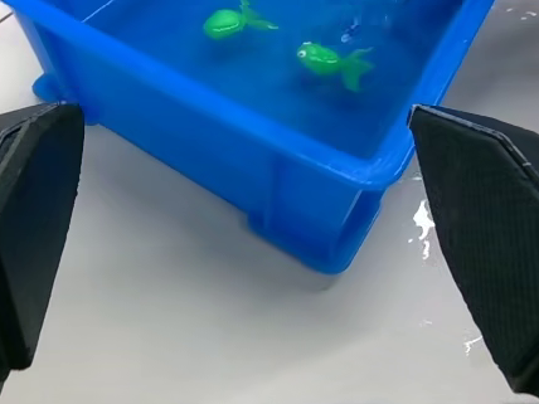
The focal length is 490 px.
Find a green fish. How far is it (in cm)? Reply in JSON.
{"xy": [319, 58], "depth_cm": 24.8}
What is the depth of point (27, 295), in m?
0.07
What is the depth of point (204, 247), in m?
0.22
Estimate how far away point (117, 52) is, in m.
0.18
